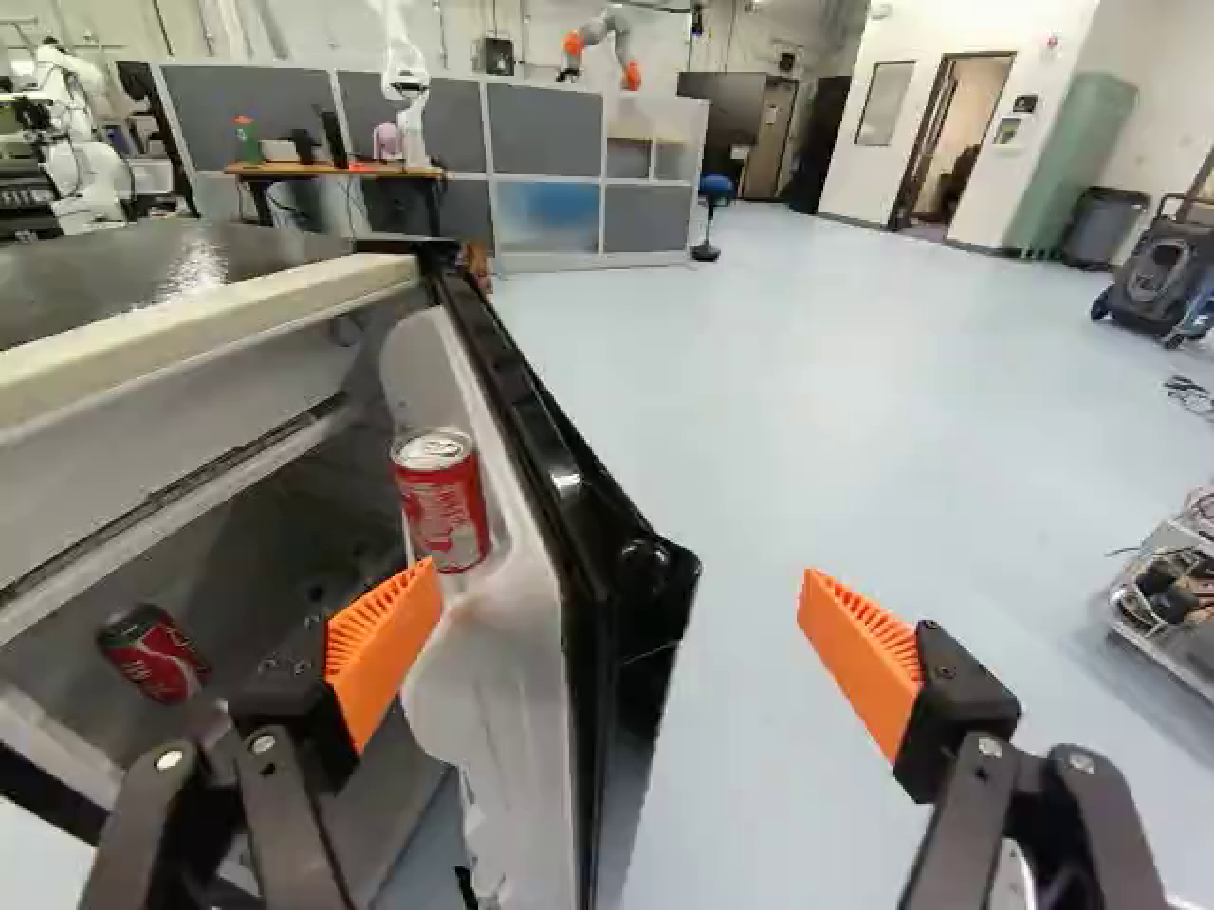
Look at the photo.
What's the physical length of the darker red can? Approx. 11.4 centimetres.
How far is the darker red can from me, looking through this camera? Approx. 44.0 centimetres.
